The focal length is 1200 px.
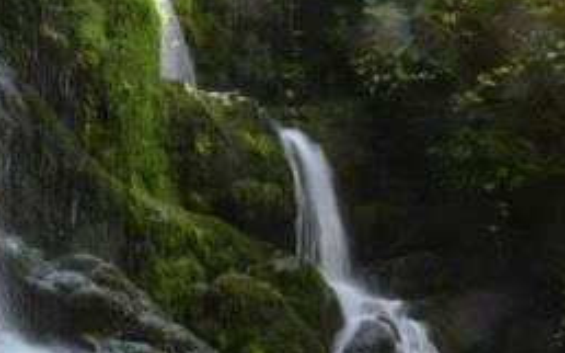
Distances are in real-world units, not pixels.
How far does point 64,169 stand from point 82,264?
4.08ft

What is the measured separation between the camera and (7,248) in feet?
27.4

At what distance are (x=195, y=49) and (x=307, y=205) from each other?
2874mm

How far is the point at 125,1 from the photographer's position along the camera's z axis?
1187 cm

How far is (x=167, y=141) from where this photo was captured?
40.3 ft

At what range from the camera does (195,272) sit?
1095 cm

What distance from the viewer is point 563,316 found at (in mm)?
13781

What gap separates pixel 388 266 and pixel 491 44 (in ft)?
9.47

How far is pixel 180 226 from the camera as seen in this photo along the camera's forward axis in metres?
11.2

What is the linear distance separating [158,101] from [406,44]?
404 cm

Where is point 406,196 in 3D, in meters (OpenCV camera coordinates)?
(1.51, 0.25, 14.88)

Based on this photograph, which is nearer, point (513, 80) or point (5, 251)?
point (5, 251)

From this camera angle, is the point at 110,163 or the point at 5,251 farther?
the point at 110,163

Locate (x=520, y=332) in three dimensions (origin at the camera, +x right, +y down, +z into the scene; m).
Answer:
(2.70, 1.78, 13.86)

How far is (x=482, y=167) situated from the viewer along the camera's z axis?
47.0 ft

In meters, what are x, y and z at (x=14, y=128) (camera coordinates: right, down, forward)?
(-2.15, -0.39, 9.50)

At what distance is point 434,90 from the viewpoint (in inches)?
585

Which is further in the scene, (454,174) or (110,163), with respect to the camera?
(454,174)

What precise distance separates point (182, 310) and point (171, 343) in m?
1.92

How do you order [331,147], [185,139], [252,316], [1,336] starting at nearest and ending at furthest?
1. [1,336]
2. [252,316]
3. [185,139]
4. [331,147]

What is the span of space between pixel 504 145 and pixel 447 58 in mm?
1351

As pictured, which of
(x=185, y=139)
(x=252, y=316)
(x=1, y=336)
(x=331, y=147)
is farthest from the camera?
(x=331, y=147)

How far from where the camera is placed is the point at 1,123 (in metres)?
9.41
